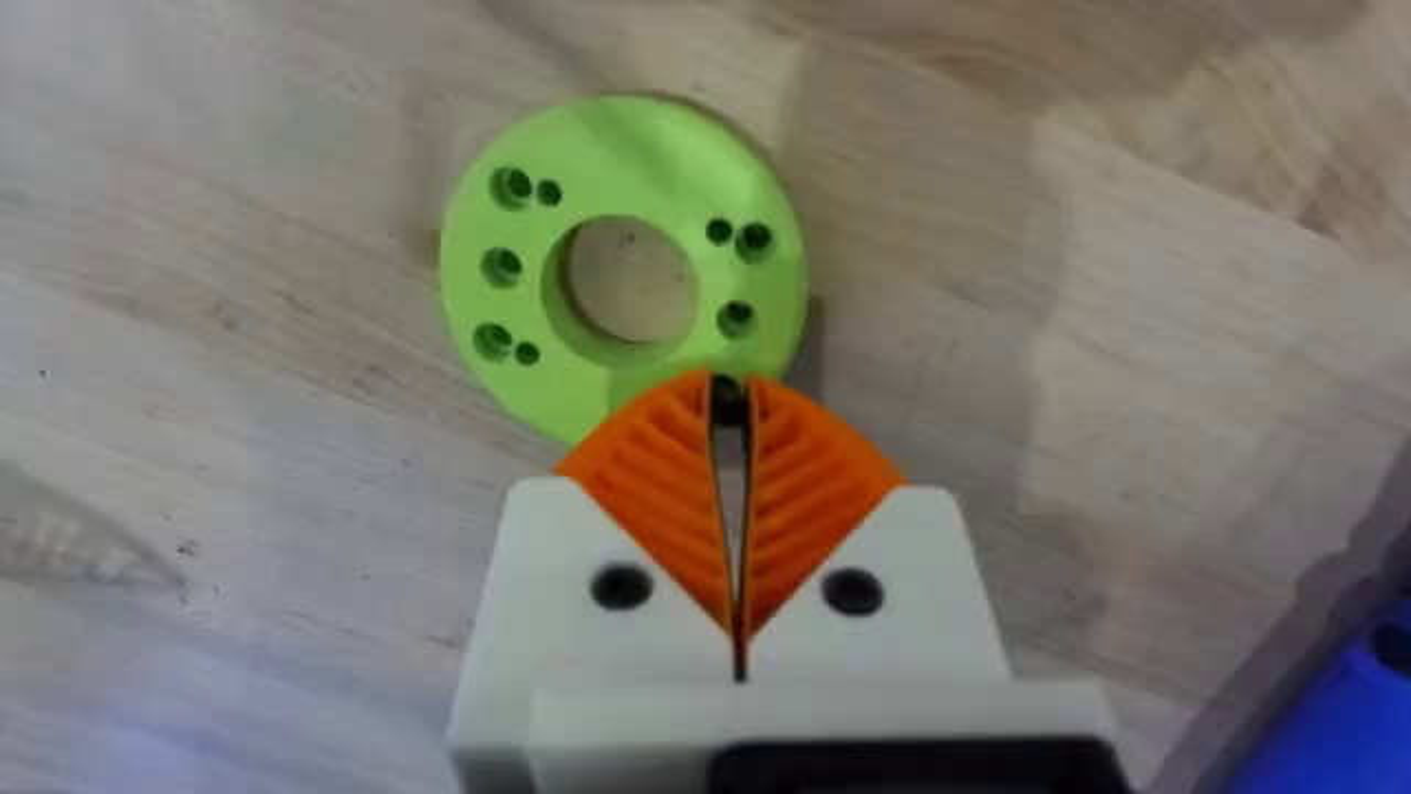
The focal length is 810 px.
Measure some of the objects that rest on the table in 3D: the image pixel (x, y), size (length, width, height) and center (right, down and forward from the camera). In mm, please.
- green plastic ring: [666, 164], [87, 75, 21], [-22, -35, 203] mm

